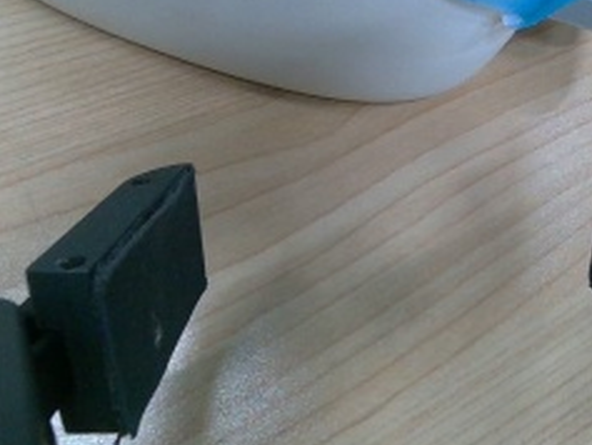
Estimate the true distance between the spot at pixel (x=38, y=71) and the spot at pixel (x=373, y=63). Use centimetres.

8.9 centimetres

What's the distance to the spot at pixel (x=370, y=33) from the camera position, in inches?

5.0 inches

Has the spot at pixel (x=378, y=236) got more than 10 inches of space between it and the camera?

no

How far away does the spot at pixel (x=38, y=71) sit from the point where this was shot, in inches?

6.0 inches

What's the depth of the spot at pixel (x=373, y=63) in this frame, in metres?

0.136 metres

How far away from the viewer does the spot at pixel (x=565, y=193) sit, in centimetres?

14.8 centimetres

